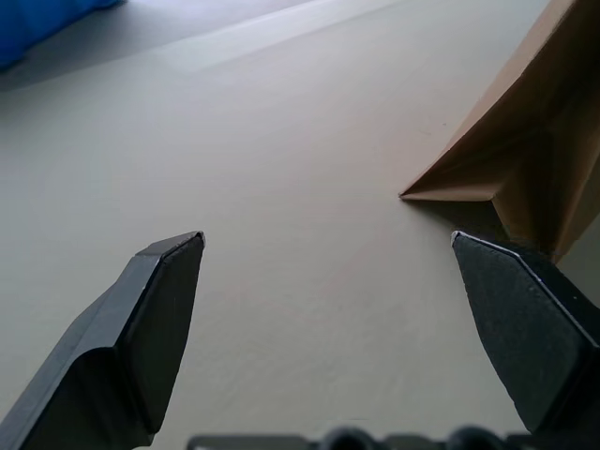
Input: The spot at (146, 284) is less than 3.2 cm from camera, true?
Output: No.
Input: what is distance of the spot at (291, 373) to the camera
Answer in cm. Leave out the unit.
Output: 13.0
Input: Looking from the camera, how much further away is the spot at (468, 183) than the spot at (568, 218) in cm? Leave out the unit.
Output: 2.3
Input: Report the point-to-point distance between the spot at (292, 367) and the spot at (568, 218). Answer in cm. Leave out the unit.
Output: 12.7
